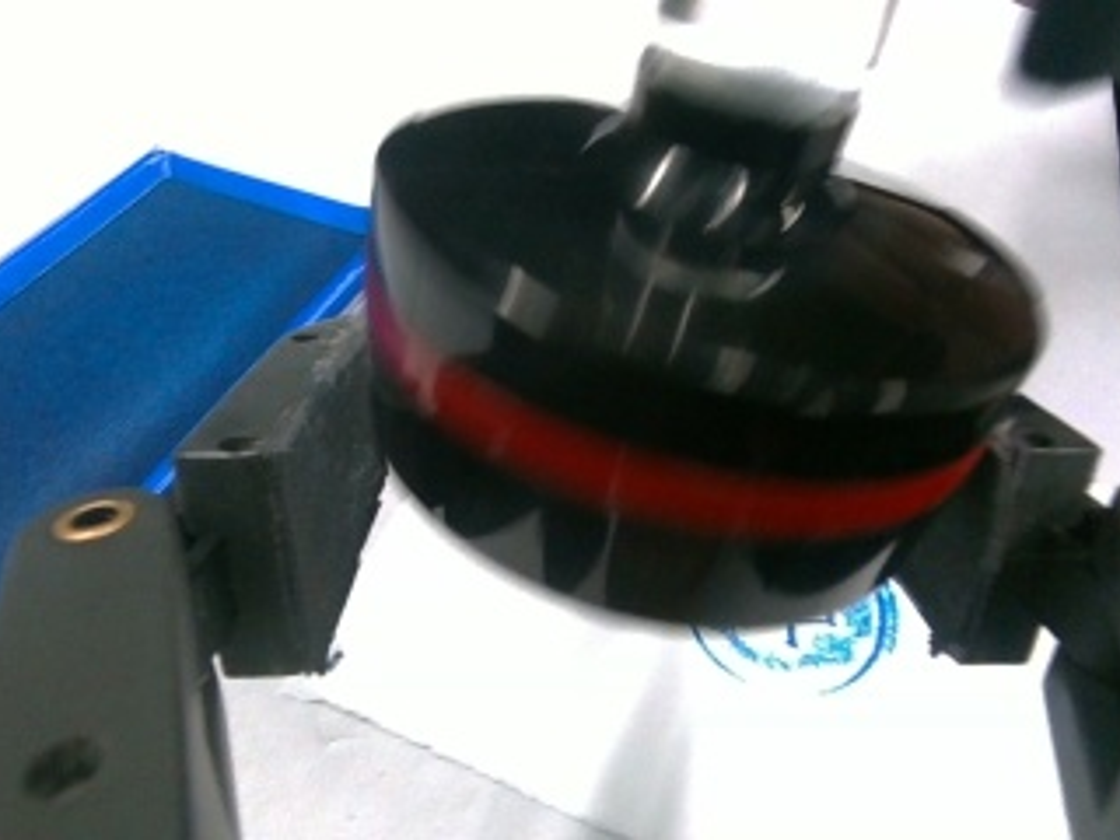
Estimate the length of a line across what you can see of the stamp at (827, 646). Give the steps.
True span ≈ 3.5 cm
Edge pixels: (723, 668), (897, 632)
Span in the image = √((897 - 723)² + (668 - 632)²) = 178 px
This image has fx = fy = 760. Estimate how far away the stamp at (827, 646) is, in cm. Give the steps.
Distance from the camera = focal length × true span / span in the image = 760 × 3.5 / 178 = 14.9 cm
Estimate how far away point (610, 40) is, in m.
0.295
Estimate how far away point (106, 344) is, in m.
0.171
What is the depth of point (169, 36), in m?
0.294
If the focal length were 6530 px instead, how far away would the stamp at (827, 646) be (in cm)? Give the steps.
Distance from the camera = focal length × true span / span in the image = 6530 × 3.5 / 178 = 128.4 cm
